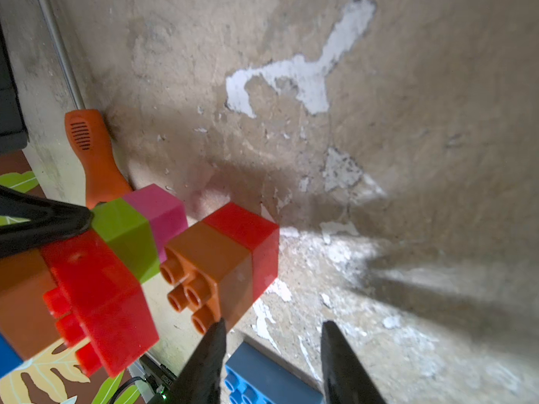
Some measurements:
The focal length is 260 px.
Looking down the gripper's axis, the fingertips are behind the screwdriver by 10.2 cm.
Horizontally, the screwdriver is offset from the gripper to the left.
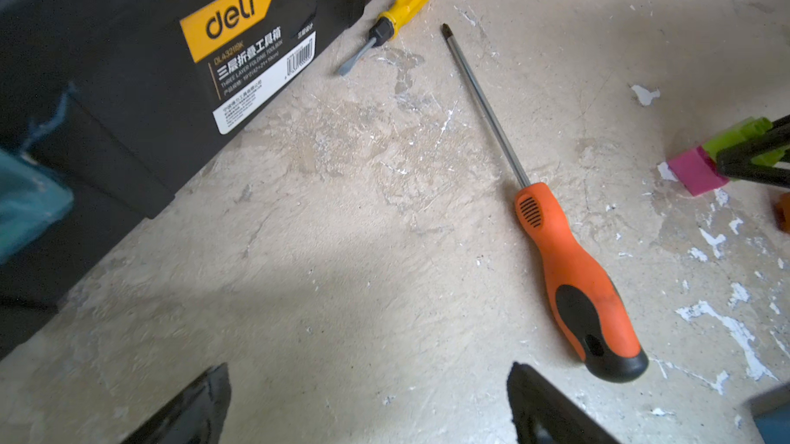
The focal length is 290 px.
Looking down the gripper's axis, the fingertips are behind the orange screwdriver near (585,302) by 5.8 cm.
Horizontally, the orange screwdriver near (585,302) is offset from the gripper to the right.
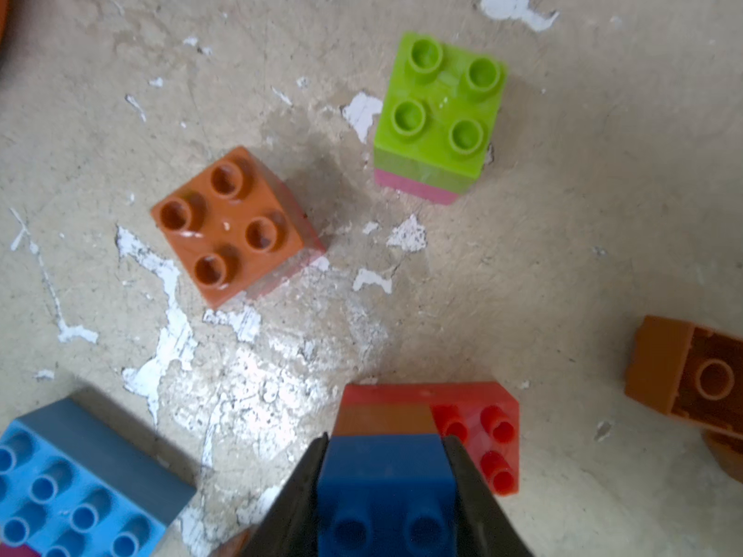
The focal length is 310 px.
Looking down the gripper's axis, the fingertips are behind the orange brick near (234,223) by 2.1 cm.
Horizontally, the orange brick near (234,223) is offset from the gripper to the left.
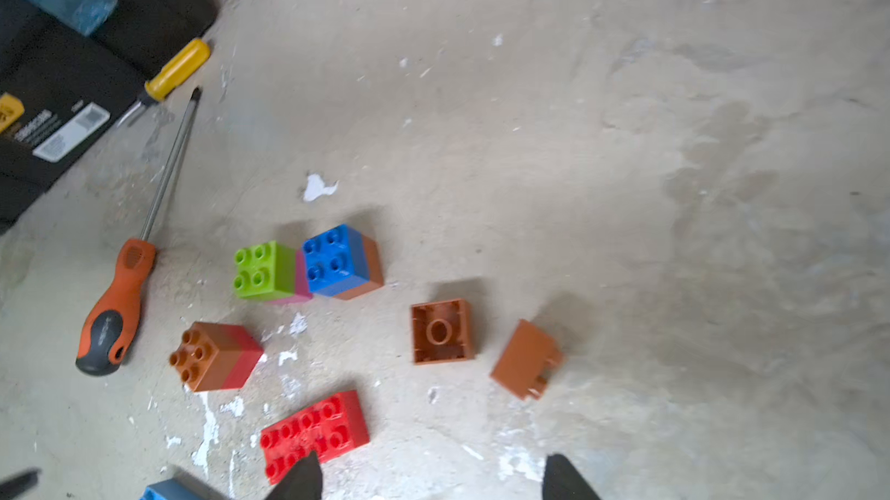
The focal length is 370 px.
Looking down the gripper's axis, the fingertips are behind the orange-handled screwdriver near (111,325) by 18.6 cm.
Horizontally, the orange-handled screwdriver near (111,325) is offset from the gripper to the left.
